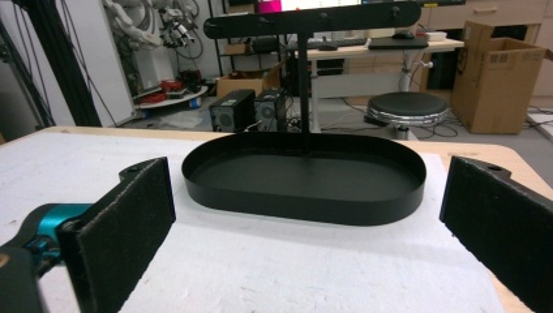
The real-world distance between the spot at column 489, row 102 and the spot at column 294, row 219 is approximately 203 cm.
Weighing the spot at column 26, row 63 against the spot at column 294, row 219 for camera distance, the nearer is the spot at column 294, row 219.
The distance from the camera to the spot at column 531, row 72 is 166 cm.
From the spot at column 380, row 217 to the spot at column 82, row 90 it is 156 cm.
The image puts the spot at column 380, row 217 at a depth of 27 cm.
